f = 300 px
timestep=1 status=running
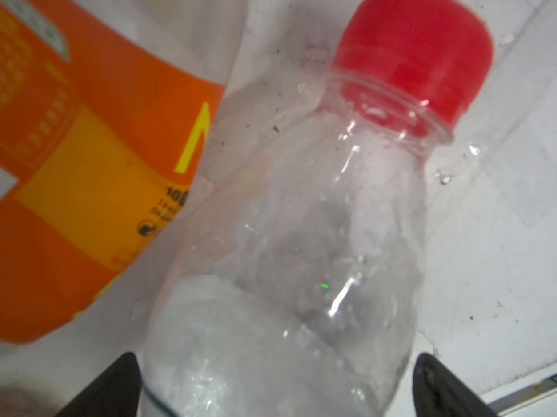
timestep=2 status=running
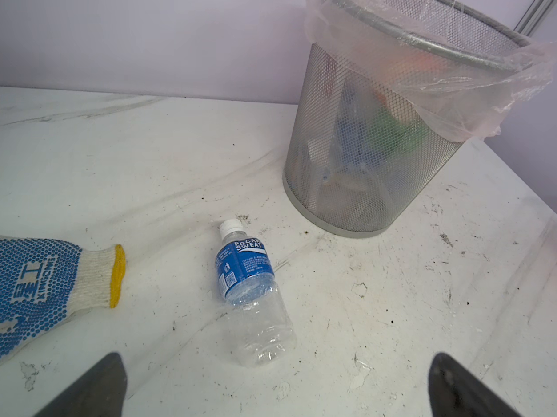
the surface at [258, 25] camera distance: 0.584m
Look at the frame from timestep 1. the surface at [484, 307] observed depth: 0.114m
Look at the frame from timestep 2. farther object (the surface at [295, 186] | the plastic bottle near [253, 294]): The surface at [295, 186]
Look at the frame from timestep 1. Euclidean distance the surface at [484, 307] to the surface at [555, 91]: 0.073m
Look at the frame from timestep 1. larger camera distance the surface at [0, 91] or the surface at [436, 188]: The surface at [436, 188]
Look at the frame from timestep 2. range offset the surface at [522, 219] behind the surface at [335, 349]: 0.254m
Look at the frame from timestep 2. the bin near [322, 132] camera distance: 0.386m
